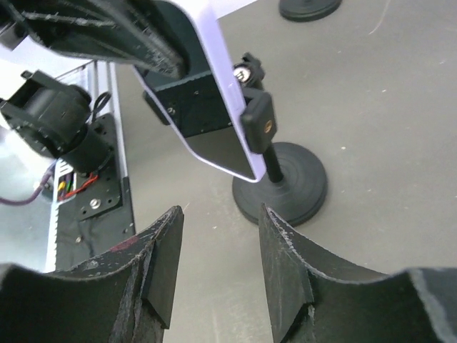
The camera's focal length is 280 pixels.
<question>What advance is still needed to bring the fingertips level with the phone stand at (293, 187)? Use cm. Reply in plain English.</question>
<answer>The remaining forward travel before the fingers are even with the phone stand at (293, 187) is 11.2 centimetres.</answer>
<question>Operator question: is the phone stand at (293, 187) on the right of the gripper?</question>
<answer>Yes</answer>
